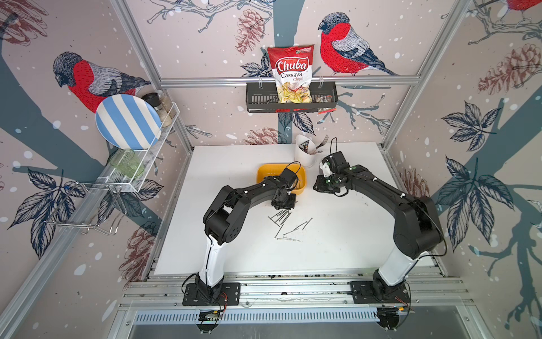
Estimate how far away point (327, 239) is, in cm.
89.8
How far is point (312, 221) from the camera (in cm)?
93.7
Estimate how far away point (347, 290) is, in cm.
78.2
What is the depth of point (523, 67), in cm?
56.6
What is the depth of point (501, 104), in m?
0.623
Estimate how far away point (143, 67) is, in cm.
87.0
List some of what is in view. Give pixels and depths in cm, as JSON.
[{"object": "blue white striped plate", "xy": [126, 121], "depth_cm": 73.3}, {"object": "green glass bowl", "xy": [125, 160], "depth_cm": 72.0}, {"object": "steel nail bottom", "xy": [277, 238], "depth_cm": 88.5}, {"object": "metal fork in cup", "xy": [325, 141], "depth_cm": 106.3}, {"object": "red Chuba chips bag", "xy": [292, 65], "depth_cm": 81.5}, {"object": "clear wire dish rack", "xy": [99, 205], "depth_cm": 67.3}]
